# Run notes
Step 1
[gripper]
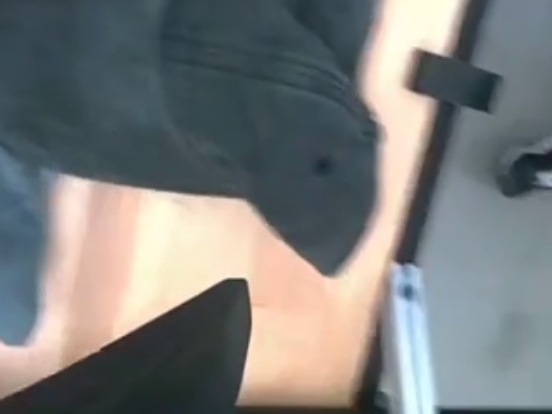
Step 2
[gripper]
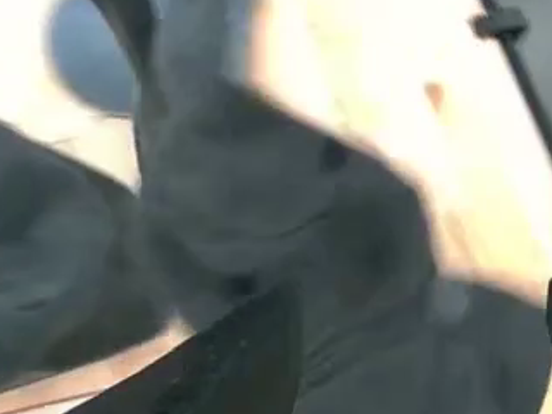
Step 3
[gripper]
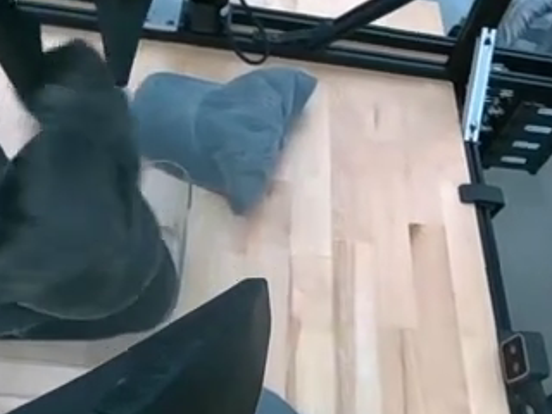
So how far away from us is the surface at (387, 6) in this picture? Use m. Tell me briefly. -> The depth is 0.728 metres.
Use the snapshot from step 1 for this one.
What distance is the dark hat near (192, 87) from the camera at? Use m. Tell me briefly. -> It's roughly 0.251 metres from the lens.
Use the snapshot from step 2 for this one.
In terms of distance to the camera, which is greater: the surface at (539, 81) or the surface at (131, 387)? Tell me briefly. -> I'd go with the surface at (539, 81).
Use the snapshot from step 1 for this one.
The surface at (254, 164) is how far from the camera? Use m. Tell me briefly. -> Estimated at 0.260 metres.
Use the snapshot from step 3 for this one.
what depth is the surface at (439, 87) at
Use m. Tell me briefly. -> About 0.791 metres.
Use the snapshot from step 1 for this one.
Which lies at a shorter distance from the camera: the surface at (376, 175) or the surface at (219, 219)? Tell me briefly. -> The surface at (376, 175) sits closer.
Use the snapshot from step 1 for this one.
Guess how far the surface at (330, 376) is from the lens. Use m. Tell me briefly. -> About 0.384 metres.
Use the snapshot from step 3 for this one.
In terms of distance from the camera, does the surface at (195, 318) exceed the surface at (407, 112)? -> No.
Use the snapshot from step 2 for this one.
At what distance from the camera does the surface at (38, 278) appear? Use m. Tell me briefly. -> Looks like 0.368 metres.
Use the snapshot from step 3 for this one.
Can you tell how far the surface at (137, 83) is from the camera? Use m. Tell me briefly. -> 0.724 metres from the camera.
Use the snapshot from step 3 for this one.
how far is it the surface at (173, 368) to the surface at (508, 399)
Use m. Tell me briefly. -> ~0.581 metres
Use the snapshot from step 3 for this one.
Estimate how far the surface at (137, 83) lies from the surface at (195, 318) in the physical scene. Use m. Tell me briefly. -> I'd say 0.674 metres.
